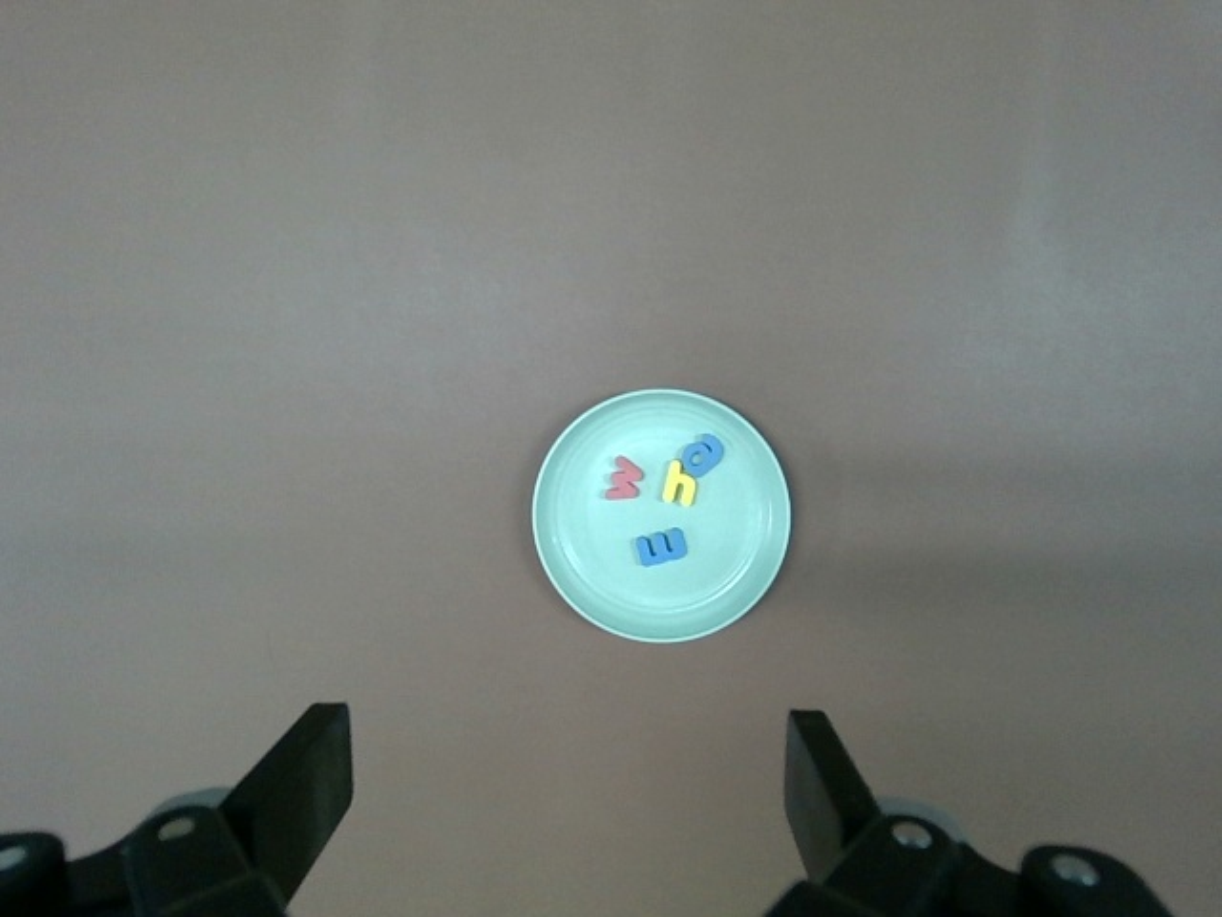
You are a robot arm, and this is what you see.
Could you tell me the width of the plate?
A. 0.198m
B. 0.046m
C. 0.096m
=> A.
